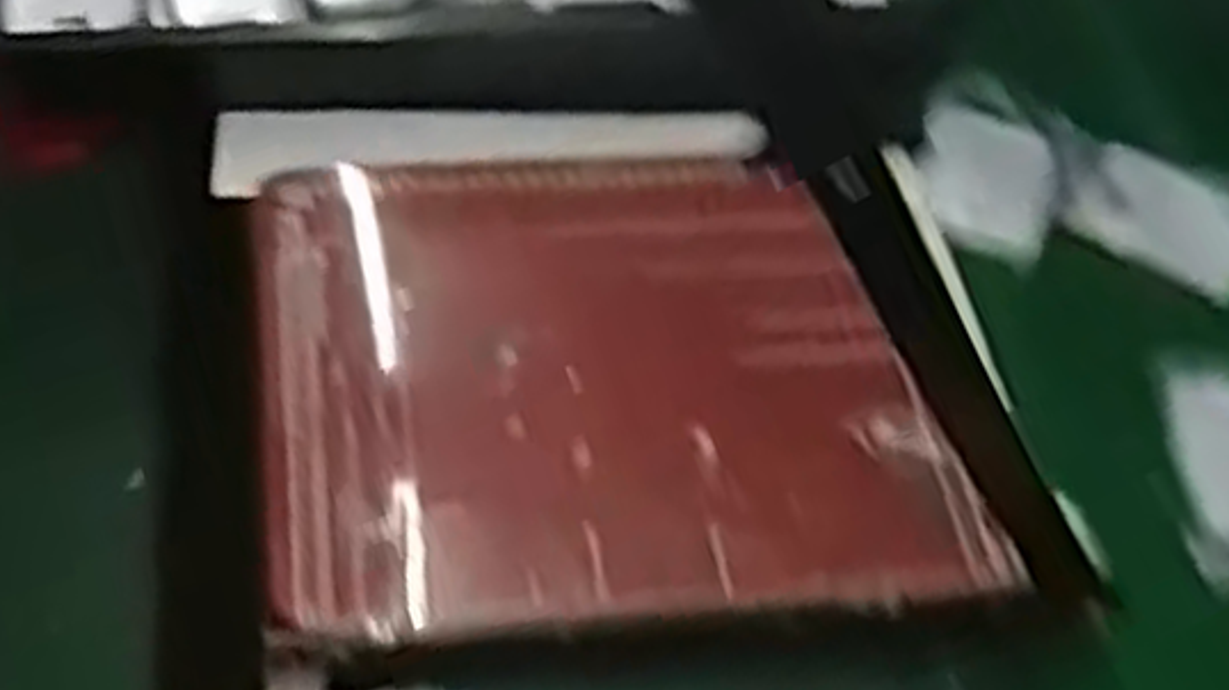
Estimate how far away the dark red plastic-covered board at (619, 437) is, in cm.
80.5
